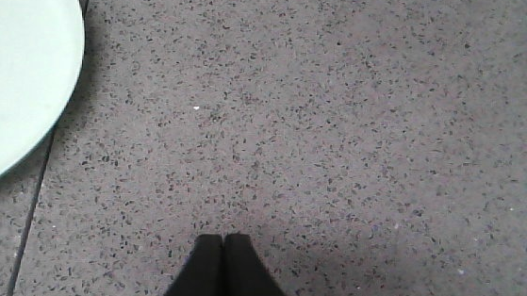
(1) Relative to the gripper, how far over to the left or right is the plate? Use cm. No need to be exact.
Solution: left by 12 cm
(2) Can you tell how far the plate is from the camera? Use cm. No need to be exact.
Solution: 26 cm
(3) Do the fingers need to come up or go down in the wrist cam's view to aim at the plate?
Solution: up
